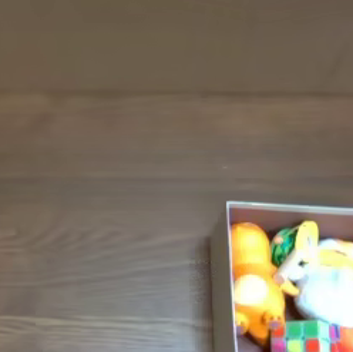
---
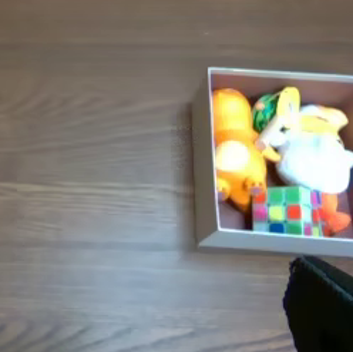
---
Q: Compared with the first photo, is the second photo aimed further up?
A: No.
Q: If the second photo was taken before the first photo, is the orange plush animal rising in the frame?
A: No.
